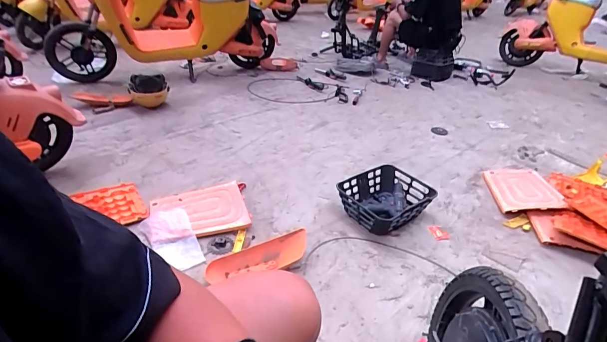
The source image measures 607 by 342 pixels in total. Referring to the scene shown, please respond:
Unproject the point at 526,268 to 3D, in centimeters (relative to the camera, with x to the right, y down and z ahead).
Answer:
(80.1, 35.0, 130.1)

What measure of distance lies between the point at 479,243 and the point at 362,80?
1.743 metres

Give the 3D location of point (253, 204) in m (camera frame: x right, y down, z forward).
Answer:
(-0.201, 0.133, 1.453)

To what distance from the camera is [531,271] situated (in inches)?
51.00

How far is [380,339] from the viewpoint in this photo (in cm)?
99.7

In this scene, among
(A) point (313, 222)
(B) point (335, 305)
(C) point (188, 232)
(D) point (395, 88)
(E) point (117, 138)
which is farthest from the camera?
(D) point (395, 88)

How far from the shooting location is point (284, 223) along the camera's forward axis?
1.389m

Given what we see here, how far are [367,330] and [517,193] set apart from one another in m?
1.046

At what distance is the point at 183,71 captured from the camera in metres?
2.461

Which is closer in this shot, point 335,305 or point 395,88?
point 335,305

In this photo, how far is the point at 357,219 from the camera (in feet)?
4.577

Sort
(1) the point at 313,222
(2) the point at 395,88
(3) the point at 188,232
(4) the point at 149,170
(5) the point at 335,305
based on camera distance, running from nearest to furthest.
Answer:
(5) the point at 335,305, (3) the point at 188,232, (1) the point at 313,222, (4) the point at 149,170, (2) the point at 395,88

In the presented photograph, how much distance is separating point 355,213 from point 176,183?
769mm

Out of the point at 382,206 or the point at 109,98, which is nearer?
the point at 382,206

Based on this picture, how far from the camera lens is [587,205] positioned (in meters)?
1.533

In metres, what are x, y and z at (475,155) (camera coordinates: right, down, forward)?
(0.962, -0.088, 2.029)

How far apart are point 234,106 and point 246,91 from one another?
0.290 metres

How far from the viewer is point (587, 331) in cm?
35.9

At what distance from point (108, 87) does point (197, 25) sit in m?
0.818

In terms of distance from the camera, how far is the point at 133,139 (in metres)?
1.764

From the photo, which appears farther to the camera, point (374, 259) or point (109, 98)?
point (109, 98)

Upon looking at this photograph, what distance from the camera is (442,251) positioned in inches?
52.45

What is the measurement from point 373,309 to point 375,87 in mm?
2054
